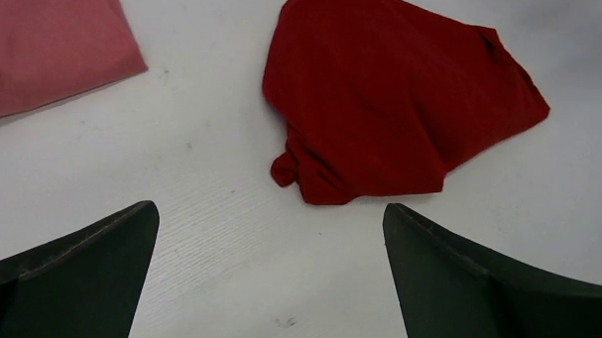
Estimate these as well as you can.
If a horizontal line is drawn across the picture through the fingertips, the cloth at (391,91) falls above it.
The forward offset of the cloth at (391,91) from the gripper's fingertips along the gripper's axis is 20.4 centimeters.
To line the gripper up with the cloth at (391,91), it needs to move 10.5 centimeters right.
